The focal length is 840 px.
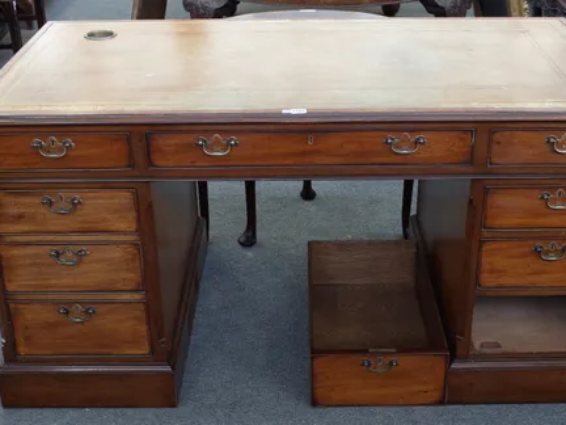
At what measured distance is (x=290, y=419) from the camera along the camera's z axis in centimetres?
205

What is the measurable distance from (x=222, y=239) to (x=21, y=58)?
1.01m

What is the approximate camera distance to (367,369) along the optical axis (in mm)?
2017

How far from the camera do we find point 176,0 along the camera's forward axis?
5813mm

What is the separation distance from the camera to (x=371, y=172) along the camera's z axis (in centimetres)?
180

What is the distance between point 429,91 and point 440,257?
1.92 ft

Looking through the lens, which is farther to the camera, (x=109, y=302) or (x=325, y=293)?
(x=325, y=293)

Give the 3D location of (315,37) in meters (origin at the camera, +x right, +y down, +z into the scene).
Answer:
(0.08, -0.46, 2.20)

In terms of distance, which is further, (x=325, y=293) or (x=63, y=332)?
(x=325, y=293)

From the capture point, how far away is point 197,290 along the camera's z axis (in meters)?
2.55

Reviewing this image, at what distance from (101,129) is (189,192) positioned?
31.4 inches

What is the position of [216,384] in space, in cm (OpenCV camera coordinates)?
(-17, 44, 217)

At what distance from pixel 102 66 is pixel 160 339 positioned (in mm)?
660

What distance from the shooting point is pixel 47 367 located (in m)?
2.05

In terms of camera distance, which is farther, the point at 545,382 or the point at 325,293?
the point at 325,293

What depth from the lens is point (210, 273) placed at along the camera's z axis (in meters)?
2.68

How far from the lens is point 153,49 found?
2127mm

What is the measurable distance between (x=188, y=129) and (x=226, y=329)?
82 cm

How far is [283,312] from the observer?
2473 mm

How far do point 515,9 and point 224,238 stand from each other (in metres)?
1.26

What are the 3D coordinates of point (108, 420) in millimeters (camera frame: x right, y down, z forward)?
(-423, 502, 2061)
